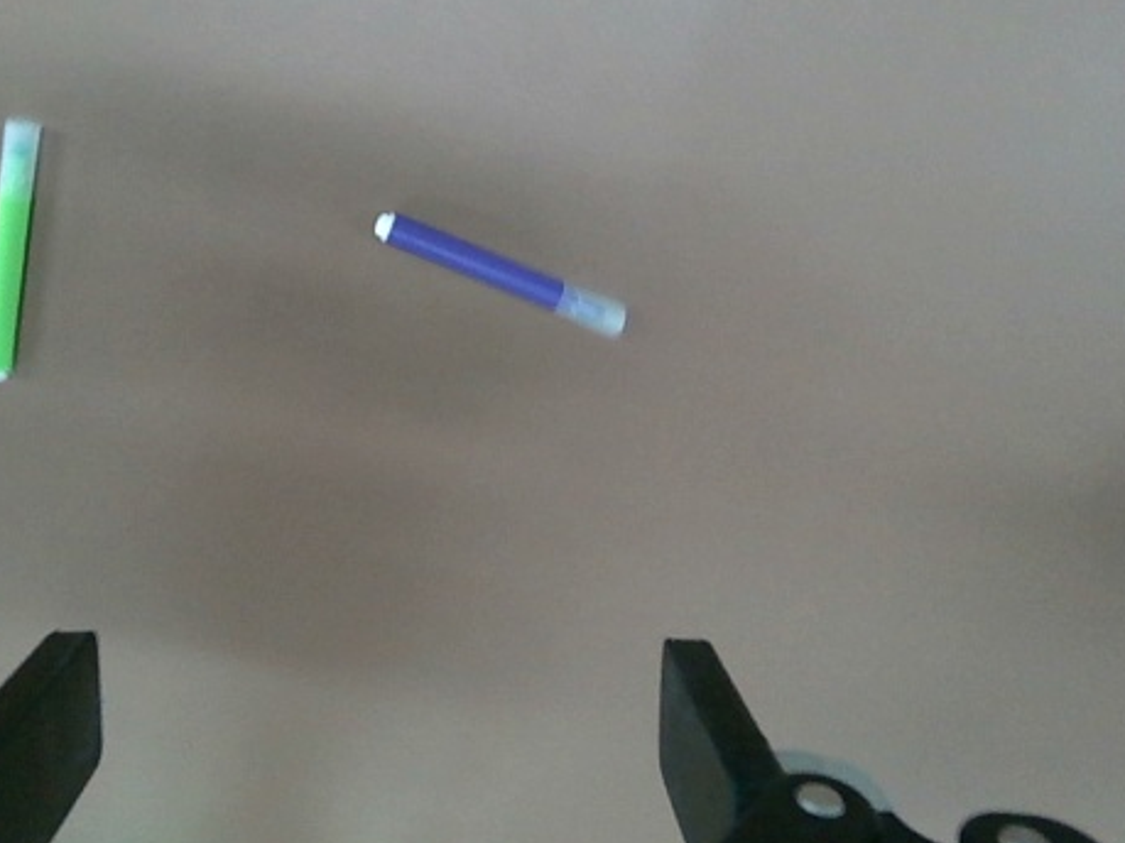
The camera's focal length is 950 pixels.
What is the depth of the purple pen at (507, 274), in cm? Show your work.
Actual span ≈ 13.7 cm
Edge pixels: (376, 219), (626, 325)
Apparent span = sqrt((626 - 376)^2 + (325 - 219)^2) = 272 px
Depth = focal length * actual span / apparent span = 950 * 13.7 / 272 = 47.8 cm
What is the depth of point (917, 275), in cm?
48.0
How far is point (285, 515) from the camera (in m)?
0.514
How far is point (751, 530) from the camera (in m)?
0.525
